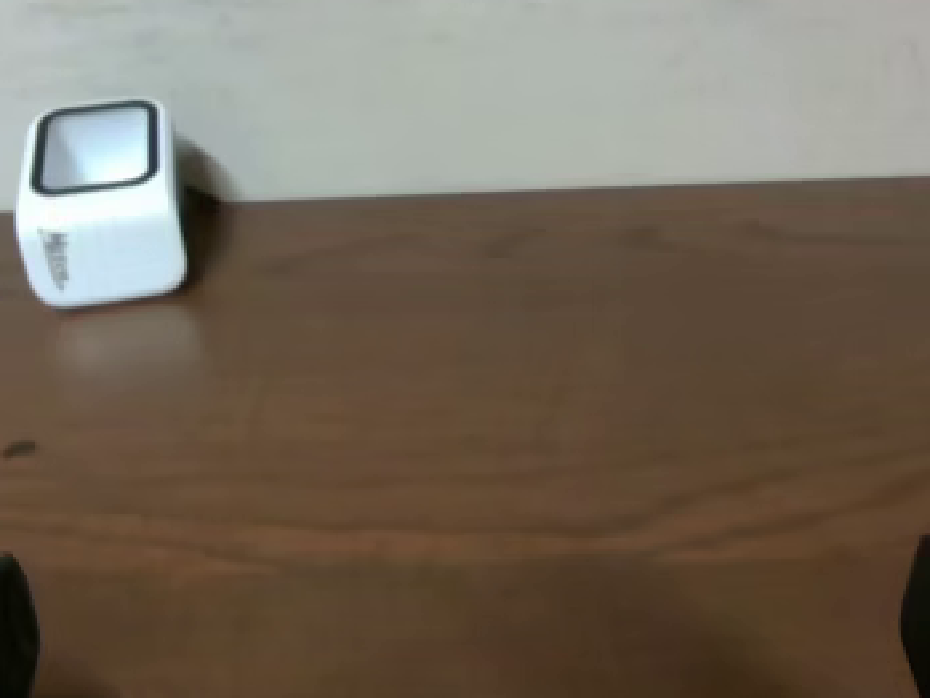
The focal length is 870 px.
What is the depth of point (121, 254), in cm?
48.3
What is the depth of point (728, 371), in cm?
40.6
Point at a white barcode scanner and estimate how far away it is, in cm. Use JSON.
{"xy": [97, 195], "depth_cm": 47.6}
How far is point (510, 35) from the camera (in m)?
0.545
